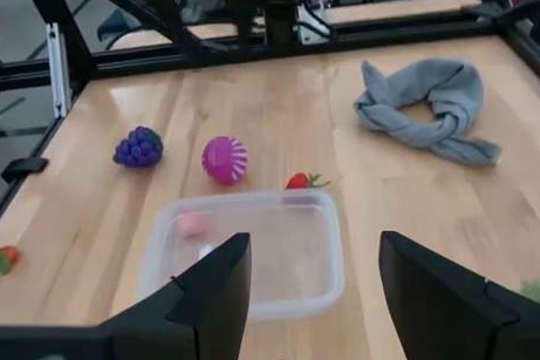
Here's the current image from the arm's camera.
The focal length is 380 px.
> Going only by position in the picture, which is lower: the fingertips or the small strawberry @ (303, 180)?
the fingertips
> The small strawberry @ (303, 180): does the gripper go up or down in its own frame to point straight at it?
down
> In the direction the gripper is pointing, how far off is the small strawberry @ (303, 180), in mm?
296 mm
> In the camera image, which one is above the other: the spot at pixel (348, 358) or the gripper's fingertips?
the gripper's fingertips
